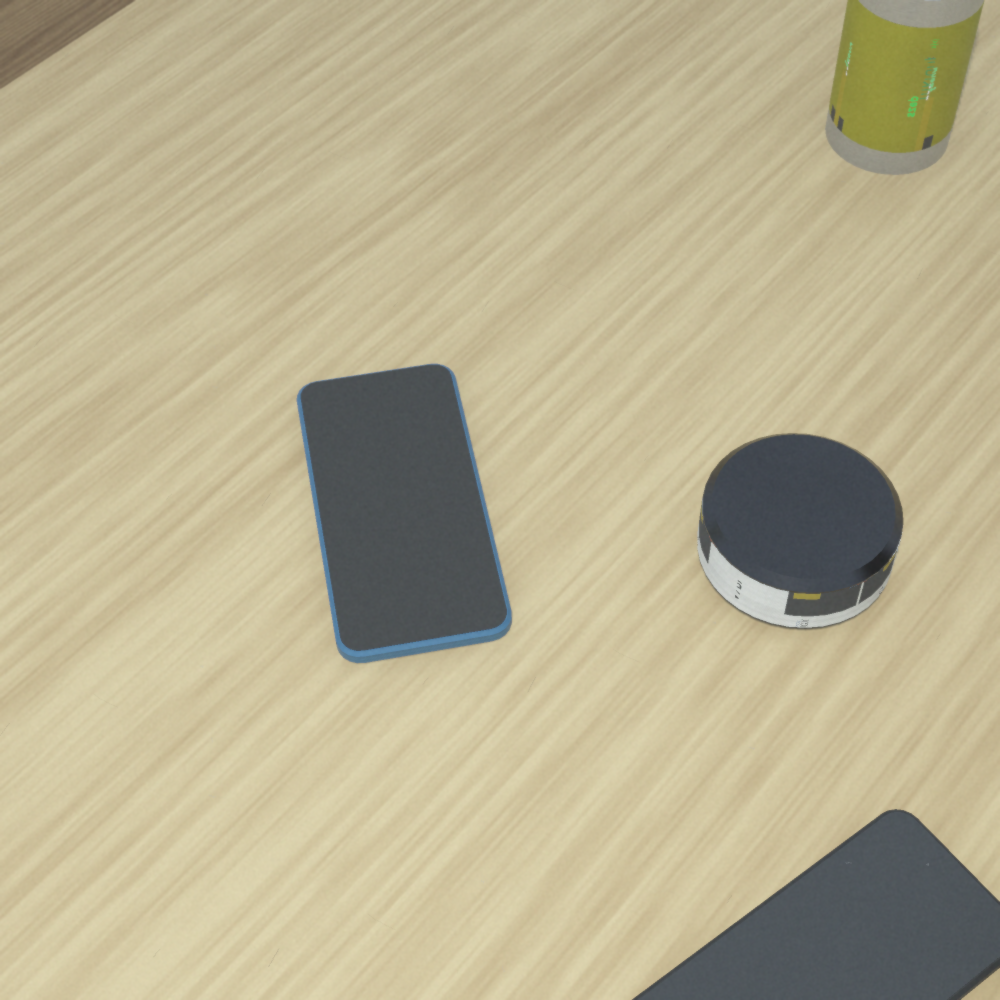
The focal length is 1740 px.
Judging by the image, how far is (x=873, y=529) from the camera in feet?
2.383

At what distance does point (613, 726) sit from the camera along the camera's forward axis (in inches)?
27.97

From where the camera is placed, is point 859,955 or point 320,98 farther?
point 320,98

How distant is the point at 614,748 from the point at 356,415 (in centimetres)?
20.5

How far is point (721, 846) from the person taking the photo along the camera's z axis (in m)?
0.677

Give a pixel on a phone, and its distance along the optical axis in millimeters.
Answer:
(401,514), 767 millimeters

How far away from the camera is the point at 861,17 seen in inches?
33.52

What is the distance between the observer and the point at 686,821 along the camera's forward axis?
0.684 meters

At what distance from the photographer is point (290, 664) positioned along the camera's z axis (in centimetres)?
73.0

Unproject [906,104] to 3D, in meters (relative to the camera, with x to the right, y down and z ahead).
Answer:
(0.204, -0.199, 0.873)

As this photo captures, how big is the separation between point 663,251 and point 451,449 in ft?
0.560

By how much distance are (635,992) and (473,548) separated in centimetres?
20.6

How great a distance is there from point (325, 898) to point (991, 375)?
400 mm

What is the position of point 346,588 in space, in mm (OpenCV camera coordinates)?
(-66, 38, 743)

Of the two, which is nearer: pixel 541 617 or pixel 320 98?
pixel 541 617

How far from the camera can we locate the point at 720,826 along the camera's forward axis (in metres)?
0.683

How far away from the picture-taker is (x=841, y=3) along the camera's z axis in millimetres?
998

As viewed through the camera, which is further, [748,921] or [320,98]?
[320,98]
